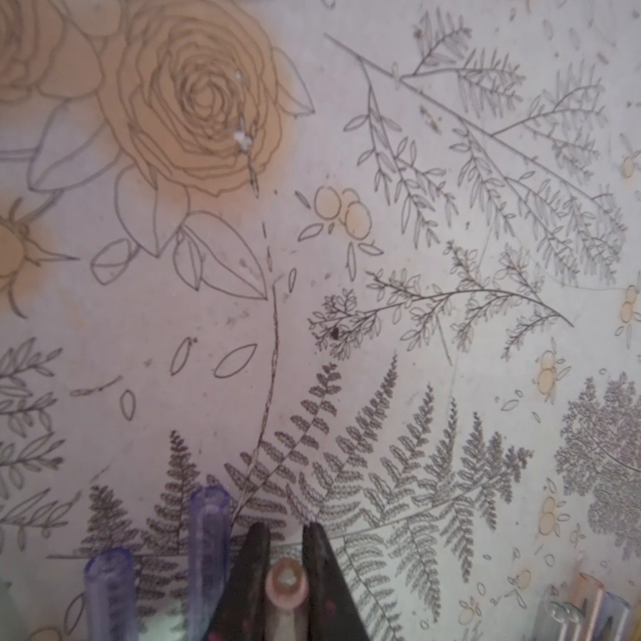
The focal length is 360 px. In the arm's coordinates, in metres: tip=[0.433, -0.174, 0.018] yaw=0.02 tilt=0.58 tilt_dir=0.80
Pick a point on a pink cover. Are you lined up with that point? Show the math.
Pink cover: pixel (285, 580)
Where the gripper would land: (282, 526)
Error right in the image ≈ -0.010 m
Error up in the image ≈ 0.005 m (measured in the arm's xy plane; from this camera angle, the point appears below the landing spot)
Image right, in the arm's axes = (cos(yaw), sin(yaw)) = (cos(0.02), sin(0.02)) = (1.000, 0.020)
Image up, in the arm's axes = (-sin(yaw), cos(yaw)) = (-0.020, 1.000)
Move = error right × image right + error up × image up = -0.010 × (1.000, 0.020) + 0.005 × (-0.020, 1.000) = (-0.010, 0.005) m
New position = tip + move = (0.433, -0.174) + (-0.010, 0.005) = (0.423, -0.169) m
Distance to move = √((-0.010)² + 0.005²) = 0.011 m
Lined up (within 0.02 m)? 0.011 < 0.02, so yes
